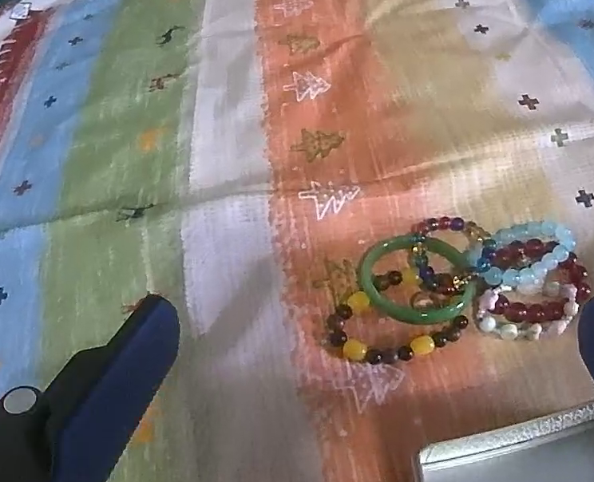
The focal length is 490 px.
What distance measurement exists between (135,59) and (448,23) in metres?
0.334

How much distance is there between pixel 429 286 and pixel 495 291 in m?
0.043

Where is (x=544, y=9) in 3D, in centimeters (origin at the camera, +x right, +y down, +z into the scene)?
(27.4, -25.6, 45.4)

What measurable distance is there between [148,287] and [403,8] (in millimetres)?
386

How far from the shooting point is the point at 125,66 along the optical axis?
471mm

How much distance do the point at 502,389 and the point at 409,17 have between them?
38.4 cm

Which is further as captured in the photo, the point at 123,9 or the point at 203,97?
the point at 123,9

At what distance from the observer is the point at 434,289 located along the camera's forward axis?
12.17 inches

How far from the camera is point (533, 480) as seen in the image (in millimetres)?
229

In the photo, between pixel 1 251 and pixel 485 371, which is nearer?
pixel 485 371

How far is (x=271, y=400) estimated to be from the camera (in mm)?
274

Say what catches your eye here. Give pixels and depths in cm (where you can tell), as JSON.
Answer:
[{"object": "striped cloth", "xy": [243, 116], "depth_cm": 41.1}, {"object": "pale blue bead bracelet", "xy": [530, 252]}, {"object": "green bangle", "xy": [415, 282]}]

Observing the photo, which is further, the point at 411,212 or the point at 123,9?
the point at 123,9

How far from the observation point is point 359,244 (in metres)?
0.334

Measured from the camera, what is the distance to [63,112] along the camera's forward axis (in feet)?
1.461

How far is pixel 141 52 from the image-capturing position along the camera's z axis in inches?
18.94

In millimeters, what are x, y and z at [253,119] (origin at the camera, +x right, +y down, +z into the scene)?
(-38, -102, 409)

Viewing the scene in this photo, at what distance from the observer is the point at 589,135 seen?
1.125 feet
